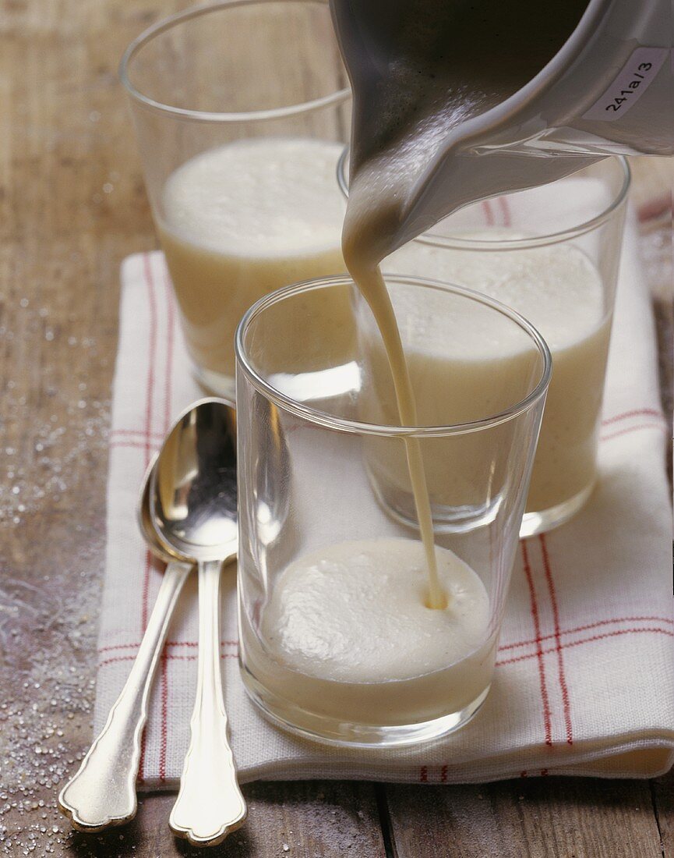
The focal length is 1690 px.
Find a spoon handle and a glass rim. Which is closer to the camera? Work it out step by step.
Spoon handle: pixel (207, 738), depth ≈ 44.6 cm
Glass rim: pixel (381, 428), depth ≈ 40.4 cm
Depths: 40.4 < 44.6
Answer: glass rim
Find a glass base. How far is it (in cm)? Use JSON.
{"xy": [352, 730], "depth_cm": 44.7}
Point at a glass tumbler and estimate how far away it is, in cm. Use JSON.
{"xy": [363, 507], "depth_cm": 45.3}
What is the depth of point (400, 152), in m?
0.412
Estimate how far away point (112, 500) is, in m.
0.534
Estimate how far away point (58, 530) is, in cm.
53.1
